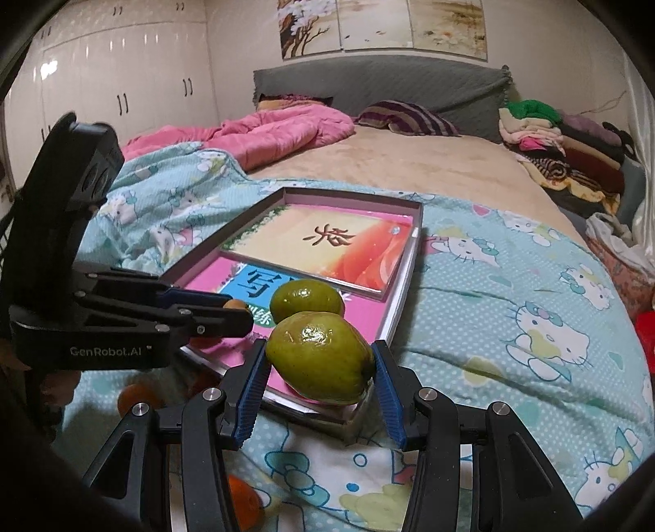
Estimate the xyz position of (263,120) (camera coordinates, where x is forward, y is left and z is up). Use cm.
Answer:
(120.4, 33.6, 90.6)

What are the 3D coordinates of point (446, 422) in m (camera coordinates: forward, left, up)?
(0.060, -0.037, -0.042)

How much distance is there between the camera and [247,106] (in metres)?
2.098

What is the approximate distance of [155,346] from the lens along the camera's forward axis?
8.5 cm

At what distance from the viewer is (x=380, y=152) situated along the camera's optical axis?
736 mm

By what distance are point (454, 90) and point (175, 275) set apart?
1.996 meters

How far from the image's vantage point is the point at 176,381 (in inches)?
6.30

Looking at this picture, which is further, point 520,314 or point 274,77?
point 274,77

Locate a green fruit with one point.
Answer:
[321,356]

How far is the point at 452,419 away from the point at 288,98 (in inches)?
92.37

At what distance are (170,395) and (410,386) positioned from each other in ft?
0.569

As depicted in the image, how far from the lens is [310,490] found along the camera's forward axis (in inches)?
3.81

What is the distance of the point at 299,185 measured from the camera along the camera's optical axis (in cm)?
46.7

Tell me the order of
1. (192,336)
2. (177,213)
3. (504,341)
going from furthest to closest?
(177,213) → (504,341) → (192,336)

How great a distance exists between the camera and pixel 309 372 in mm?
93

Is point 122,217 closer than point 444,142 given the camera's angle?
Yes

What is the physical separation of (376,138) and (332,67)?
1.193 meters

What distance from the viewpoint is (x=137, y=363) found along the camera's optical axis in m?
0.078
